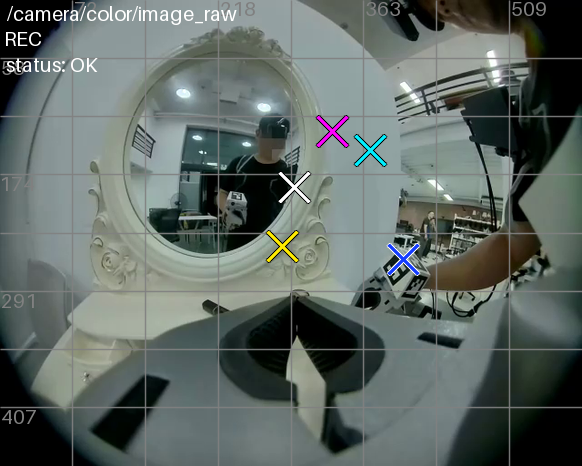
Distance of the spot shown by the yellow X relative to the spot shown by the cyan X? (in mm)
About 503 mm
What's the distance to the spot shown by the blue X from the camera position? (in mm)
About 220 mm
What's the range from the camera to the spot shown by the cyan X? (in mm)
About 457 mm
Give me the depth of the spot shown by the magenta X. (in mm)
About 361 mm
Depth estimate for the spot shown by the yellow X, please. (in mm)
About 336 mm
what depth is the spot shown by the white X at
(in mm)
About 354 mm
